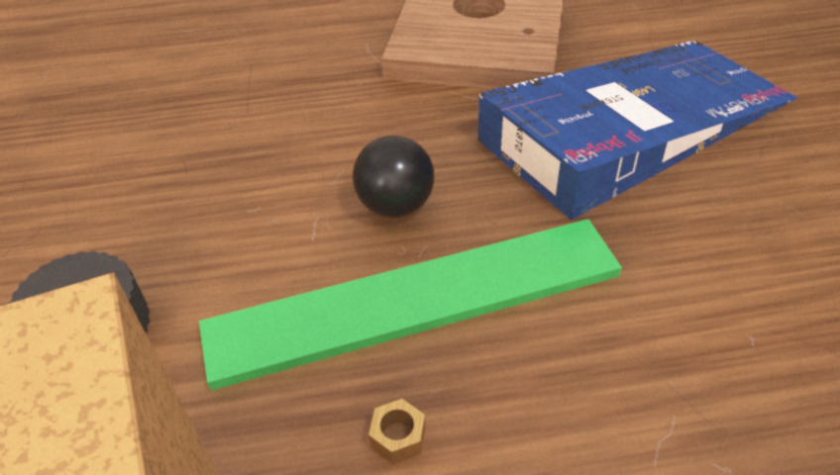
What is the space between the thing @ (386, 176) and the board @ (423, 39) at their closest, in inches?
3.5 in.
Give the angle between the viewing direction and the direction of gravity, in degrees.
44°.
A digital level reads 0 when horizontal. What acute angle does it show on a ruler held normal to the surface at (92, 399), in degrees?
90°.
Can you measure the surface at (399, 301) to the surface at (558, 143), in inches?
4.3 in.
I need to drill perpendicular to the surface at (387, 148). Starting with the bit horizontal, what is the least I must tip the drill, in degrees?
82°.
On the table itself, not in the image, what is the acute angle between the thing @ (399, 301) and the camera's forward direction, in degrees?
74°.
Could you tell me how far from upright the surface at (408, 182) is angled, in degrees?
29°.
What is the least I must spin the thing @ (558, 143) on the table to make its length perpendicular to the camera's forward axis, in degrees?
33°.
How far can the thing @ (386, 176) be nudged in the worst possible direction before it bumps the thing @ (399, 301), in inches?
1.1 in.
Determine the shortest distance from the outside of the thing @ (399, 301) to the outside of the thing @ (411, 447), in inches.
1.4 in.
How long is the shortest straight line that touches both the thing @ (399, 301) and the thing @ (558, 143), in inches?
0.3 in.
